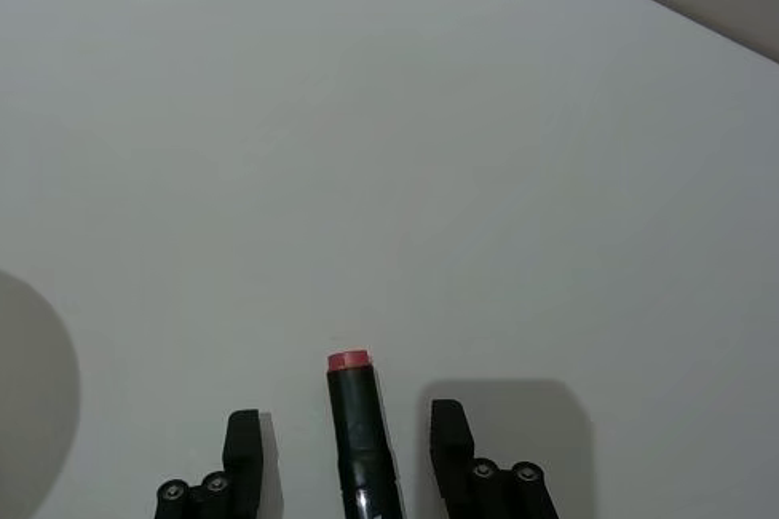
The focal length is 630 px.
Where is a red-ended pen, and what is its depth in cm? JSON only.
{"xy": [361, 467], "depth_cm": 16.9}
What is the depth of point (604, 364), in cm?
20.1
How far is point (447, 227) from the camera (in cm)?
21.6
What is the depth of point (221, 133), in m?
0.23
